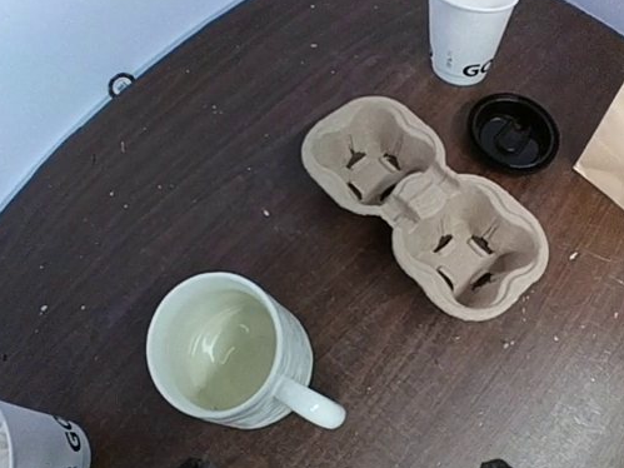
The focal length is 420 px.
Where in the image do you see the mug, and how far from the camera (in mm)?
(228, 349), 312 mm

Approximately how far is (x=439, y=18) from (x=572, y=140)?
179 mm

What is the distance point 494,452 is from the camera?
260 mm

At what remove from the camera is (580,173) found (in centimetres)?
34.3

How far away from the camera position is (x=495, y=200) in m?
0.301

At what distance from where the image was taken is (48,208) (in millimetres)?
423

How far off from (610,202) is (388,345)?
0.255 metres

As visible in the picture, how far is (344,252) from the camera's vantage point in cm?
34.5

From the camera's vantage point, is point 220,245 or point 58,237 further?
point 58,237

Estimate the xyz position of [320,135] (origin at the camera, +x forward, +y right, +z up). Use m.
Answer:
(0.348, 0.007, 0.082)

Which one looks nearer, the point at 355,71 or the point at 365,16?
the point at 355,71

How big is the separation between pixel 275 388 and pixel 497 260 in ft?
0.675

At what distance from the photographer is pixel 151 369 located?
0.782ft

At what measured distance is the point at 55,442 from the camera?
0.259m

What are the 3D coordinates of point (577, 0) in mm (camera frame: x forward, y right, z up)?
(465, 375, 350)

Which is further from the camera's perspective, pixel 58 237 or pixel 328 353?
pixel 58 237

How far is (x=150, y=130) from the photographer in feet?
1.453

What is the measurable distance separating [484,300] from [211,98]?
352mm
